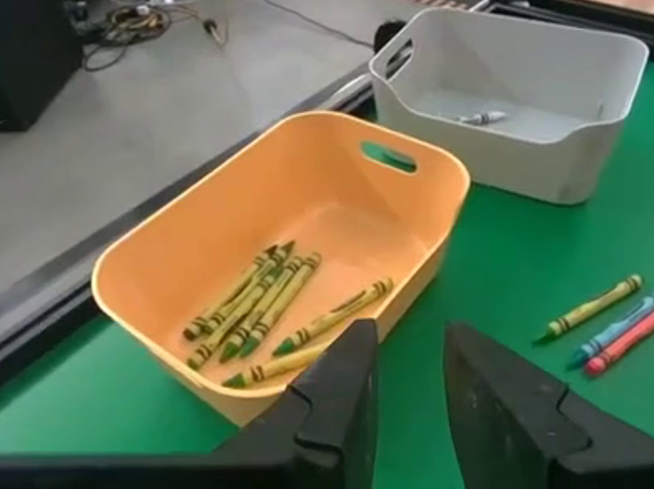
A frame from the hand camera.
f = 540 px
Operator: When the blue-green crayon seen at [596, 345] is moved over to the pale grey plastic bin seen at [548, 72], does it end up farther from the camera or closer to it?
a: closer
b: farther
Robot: b
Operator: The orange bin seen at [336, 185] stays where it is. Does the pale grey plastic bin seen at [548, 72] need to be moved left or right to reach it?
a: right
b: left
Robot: b
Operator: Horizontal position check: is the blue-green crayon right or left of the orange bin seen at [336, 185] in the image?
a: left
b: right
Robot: b
